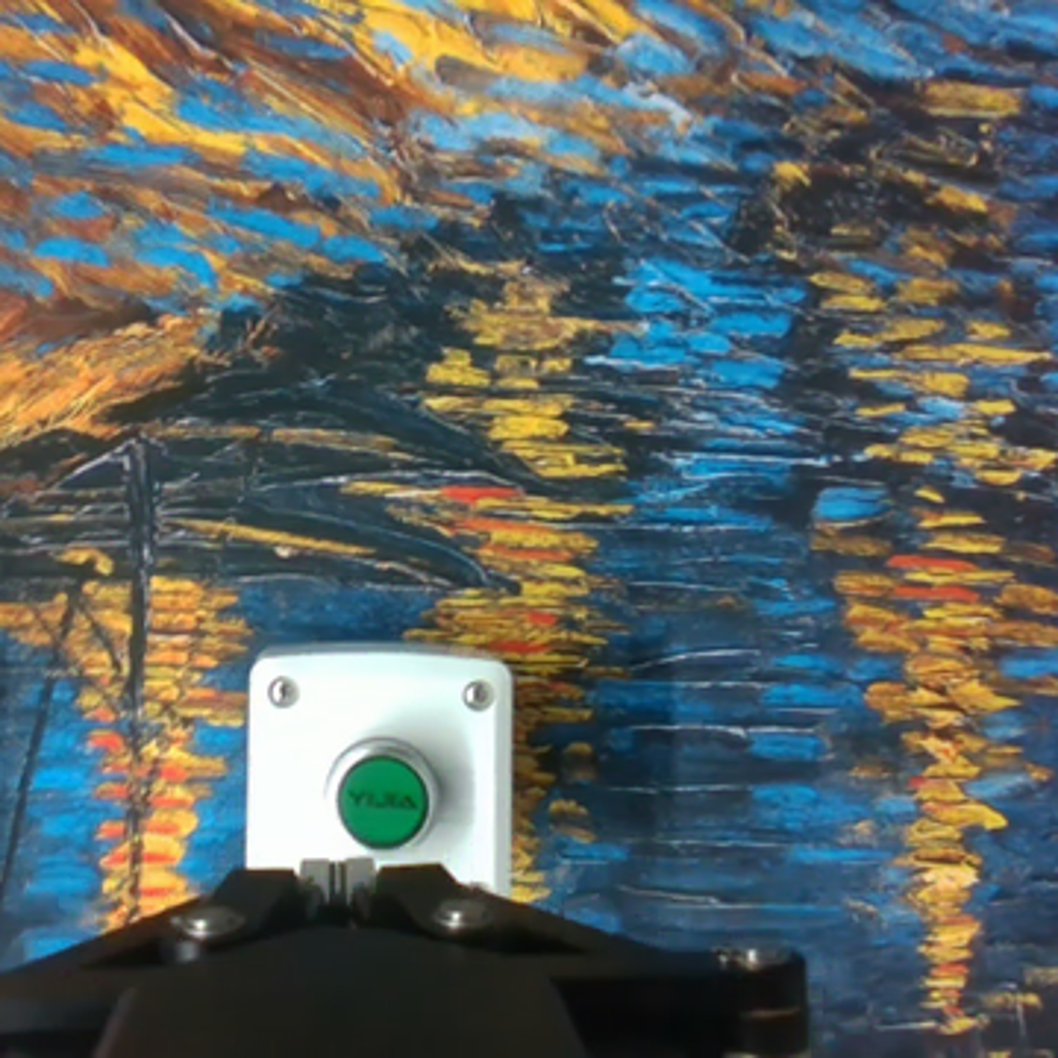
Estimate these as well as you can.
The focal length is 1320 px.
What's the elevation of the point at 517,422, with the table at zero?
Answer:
0.0 cm.
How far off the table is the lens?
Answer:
41.4 cm.
